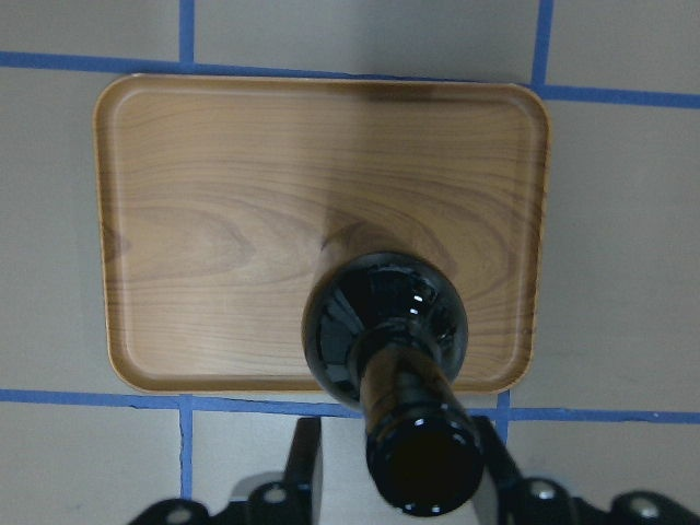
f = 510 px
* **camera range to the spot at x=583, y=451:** 16 inches
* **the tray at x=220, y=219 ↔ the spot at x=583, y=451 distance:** 13 inches
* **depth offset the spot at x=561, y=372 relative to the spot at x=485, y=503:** 10 inches
